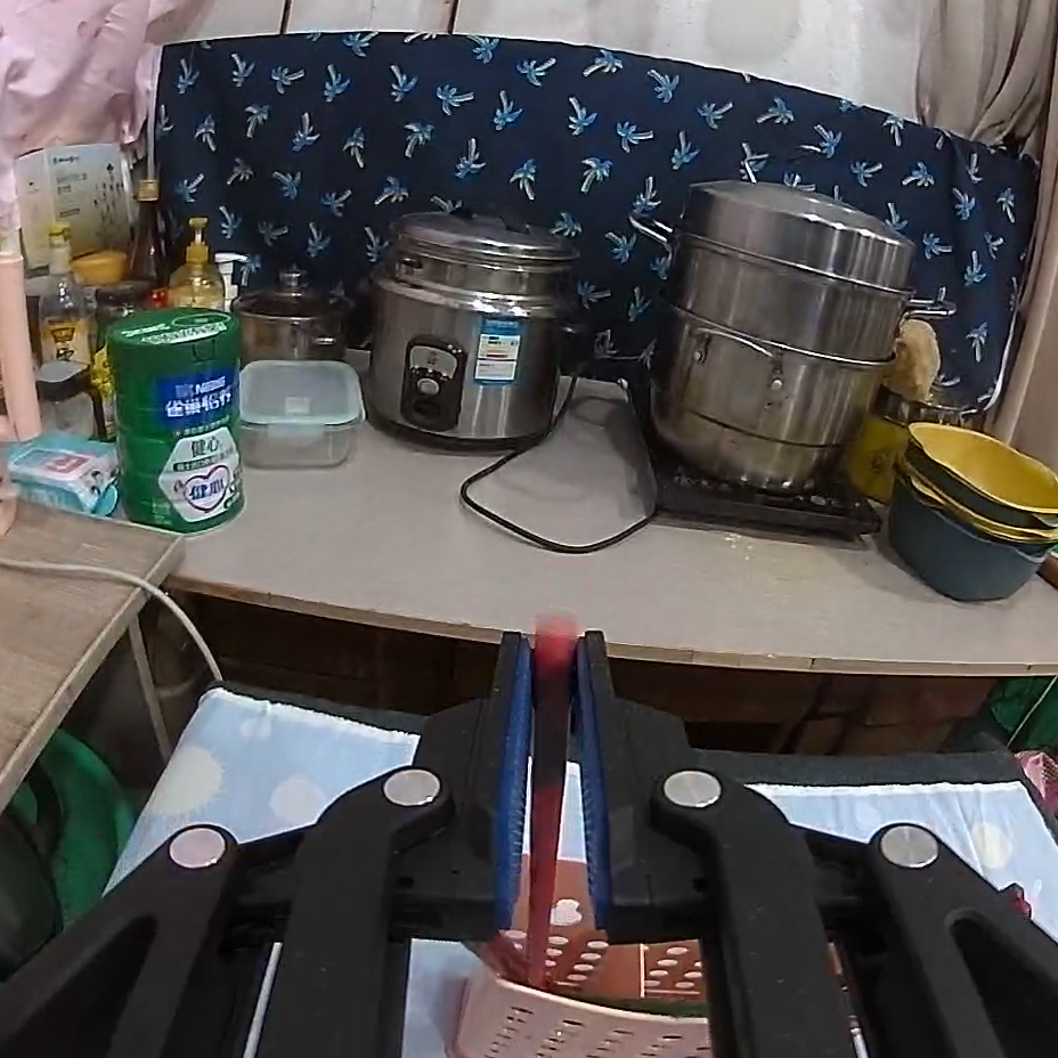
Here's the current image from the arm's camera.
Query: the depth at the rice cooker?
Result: roughly 75.7 centimeters
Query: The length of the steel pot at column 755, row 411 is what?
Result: roughly 24.4 centimeters
